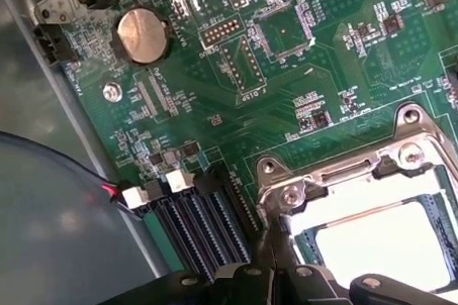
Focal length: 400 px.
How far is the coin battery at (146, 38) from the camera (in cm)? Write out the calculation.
True size: about 2.1 cm
Edges: (131, 9), (157, 59)
Size in pixels = sqrt((157 - 131)^2 + (59 - 9)^2) = 56 px
Depth = focal length * true size / size in pixels = 400 * 2.1 / 56 = 15.0 cm
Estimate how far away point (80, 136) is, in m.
0.17
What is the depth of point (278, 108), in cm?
15.3
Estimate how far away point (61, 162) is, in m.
0.15
